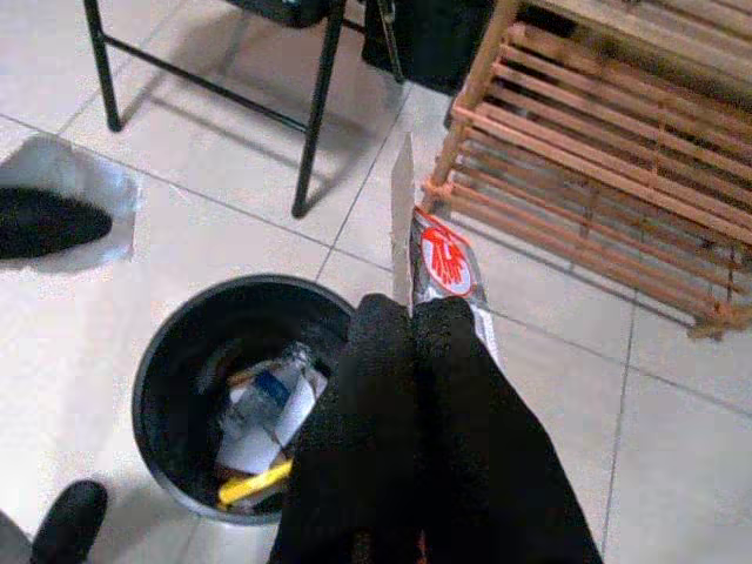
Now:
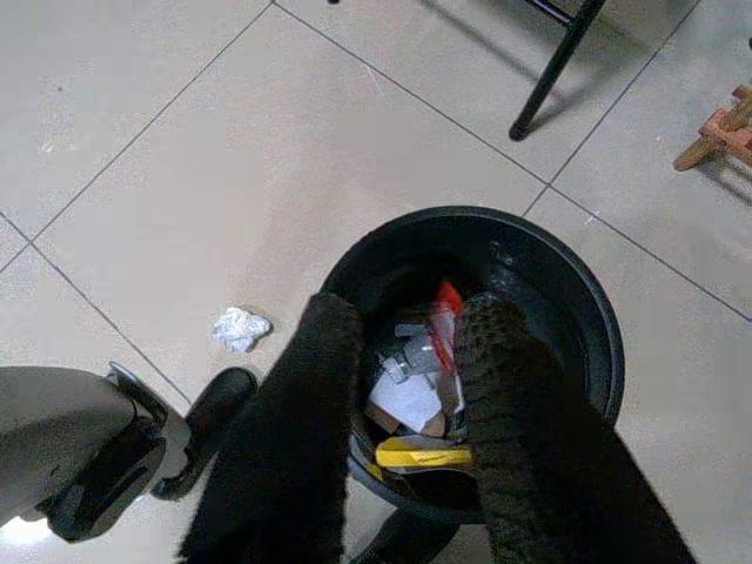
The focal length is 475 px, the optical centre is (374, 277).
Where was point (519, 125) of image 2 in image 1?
[297, 206]
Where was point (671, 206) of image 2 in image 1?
hidden
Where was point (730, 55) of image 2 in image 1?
[434, 134]
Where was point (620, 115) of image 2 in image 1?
[372, 186]
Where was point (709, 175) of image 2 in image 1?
[443, 218]
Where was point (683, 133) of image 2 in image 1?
[418, 191]
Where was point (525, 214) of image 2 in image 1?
[319, 274]
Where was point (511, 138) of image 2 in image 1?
[294, 217]
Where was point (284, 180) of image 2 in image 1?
[98, 291]
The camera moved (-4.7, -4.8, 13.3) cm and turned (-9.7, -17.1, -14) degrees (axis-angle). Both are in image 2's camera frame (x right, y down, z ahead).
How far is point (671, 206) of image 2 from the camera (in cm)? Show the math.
In image 1: hidden, so can't triangulate
Depth by eye ≈ 66.4 cm
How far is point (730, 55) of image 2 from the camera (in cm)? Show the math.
In image 1: (434, 134)
Lens distortion: small
Corrected for the turn = (434, 134) rotated by (9.7, 17.1, 14) degrees = (649, 62)
Shift in x = 649 − 730 = -81 px
Pixels from centre = 649 − 374 = 275 px
Depth = (focal length × move right − pixels from centre × move ahead) ÷ shift = (475 × (-4.7) − 275 × 13.3) ÷ (-81) = (-2232.5 − 3657.5) ÷ (-81) = -5890 ÷ (-81) = 72.7 cm
